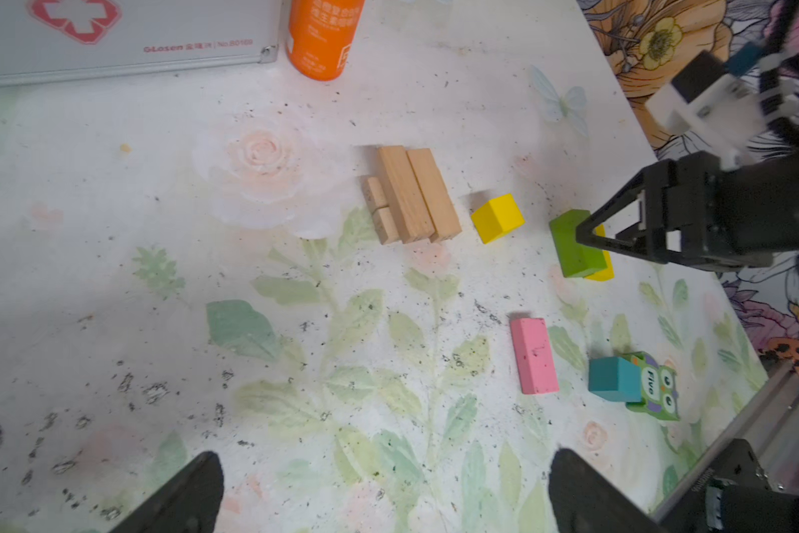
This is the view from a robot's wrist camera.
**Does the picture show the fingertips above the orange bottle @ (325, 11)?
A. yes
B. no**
B

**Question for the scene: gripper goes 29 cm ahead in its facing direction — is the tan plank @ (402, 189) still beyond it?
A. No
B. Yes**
A

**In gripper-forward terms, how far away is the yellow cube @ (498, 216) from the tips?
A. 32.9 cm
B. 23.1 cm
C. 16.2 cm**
B

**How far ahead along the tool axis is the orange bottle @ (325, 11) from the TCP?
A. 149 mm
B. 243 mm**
B

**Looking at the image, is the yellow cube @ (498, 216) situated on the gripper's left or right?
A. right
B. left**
A

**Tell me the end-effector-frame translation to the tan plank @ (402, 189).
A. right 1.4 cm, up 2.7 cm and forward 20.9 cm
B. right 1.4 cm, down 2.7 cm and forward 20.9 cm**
A

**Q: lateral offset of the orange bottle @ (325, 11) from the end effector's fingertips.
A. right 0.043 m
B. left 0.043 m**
B

